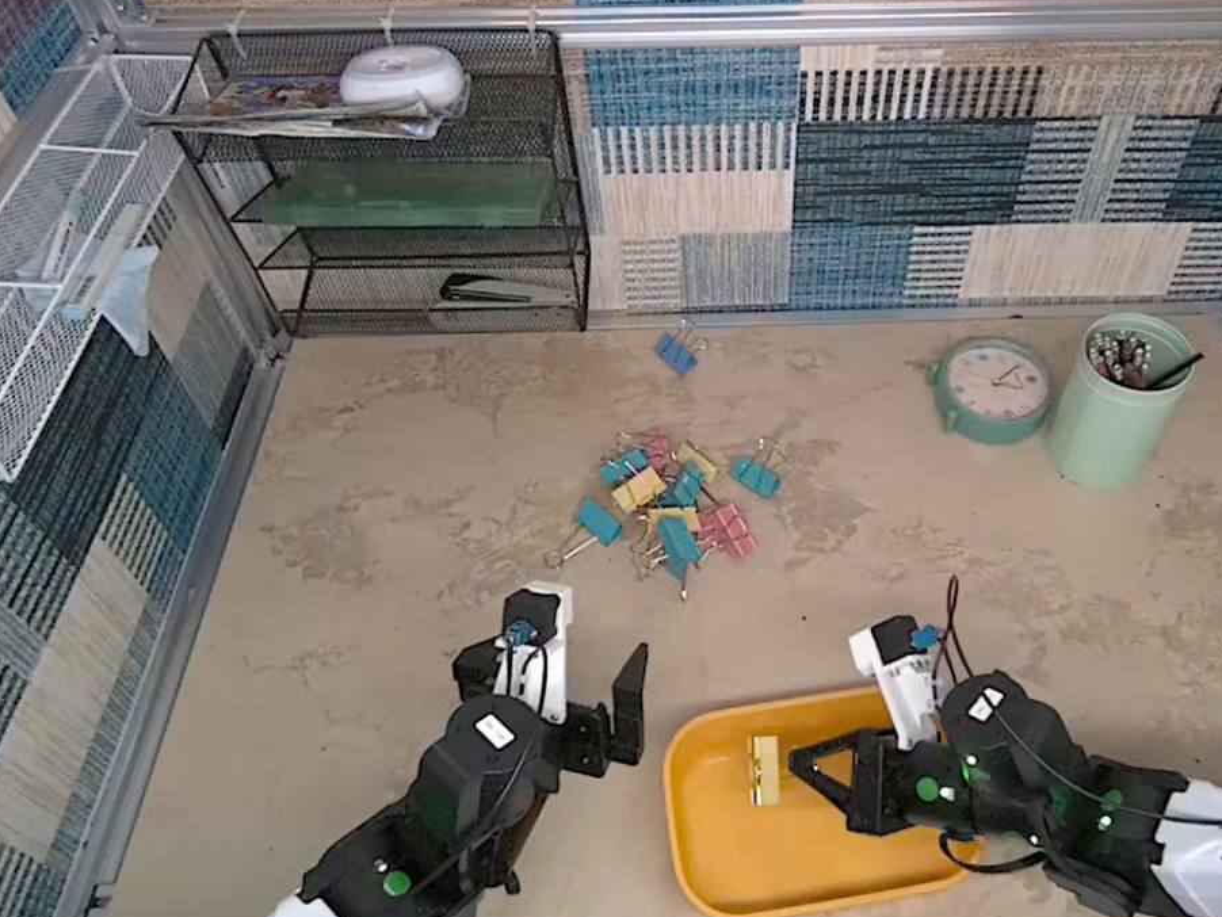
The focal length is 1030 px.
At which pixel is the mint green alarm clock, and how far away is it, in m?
(984, 390), 1.125 m
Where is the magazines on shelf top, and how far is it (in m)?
(298, 103), 0.933 m
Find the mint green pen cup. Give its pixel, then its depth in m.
(1110, 421), 0.990 m
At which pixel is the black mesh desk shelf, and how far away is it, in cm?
(417, 180), 109.1 cm
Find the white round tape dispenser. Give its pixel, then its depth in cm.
(389, 79), 91.3 cm
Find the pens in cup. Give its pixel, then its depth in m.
(1129, 360), 0.951 m
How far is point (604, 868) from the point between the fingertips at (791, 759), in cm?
19.1
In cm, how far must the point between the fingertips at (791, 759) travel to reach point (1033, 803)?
21.4
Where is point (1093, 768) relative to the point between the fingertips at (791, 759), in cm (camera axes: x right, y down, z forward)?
18.7, -3.6, -12.8
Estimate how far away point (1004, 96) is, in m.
1.056
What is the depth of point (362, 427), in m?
1.144
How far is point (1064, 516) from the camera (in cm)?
106.1
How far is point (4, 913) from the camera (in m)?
0.811
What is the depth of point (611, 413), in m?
1.146
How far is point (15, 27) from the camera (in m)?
0.841
